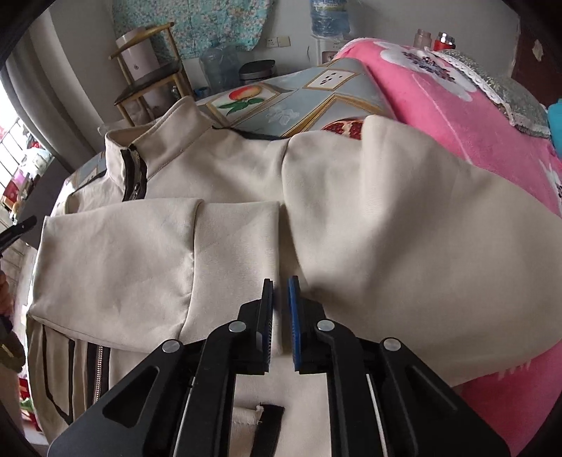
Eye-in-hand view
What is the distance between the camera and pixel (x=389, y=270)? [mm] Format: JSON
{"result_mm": 115}
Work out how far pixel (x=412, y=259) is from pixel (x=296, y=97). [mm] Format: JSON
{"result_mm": 262}
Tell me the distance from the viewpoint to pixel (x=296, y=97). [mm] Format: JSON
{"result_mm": 263}
